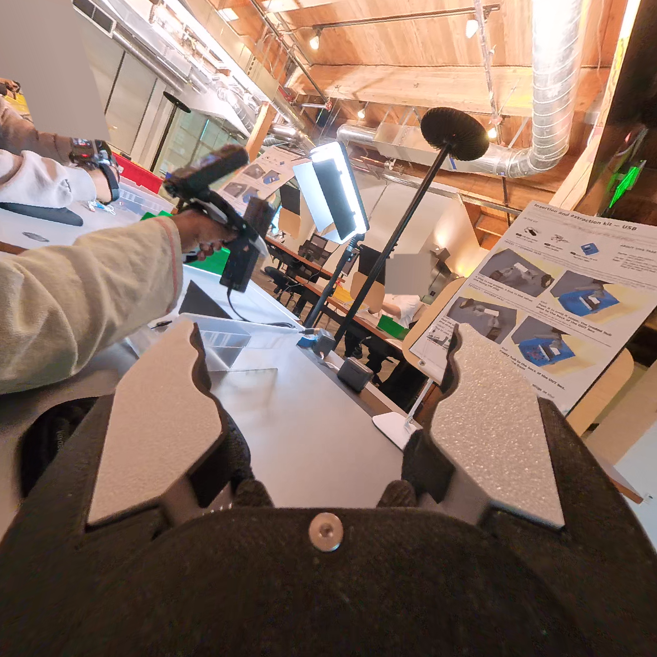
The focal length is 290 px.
Looking at the surface at x=245, y=96 and the surface at x=180, y=232, the one further back is the surface at x=245, y=96.
The estimated distance from the surface at x=220, y=347 to the surface at x=472, y=190 is 219.5 inches.
In the depth comparison of the surface at x=202, y=410 and the surface at x=408, y=58, the closer one is the surface at x=202, y=410.
In this image, the depth of the surface at x=220, y=347 is roughly 16.8 inches.
The scene depth at the surface at x=353, y=239 is 41.3 inches.
A straight line from the surface at x=353, y=239 to the surface at x=408, y=58 would be 150.3 inches long.
The camera is separated from the surface at x=472, y=190 by 190.4 inches.
The 3D distance between the surface at x=202, y=410 and the surface at x=245, y=96 comes to 253.7 inches.
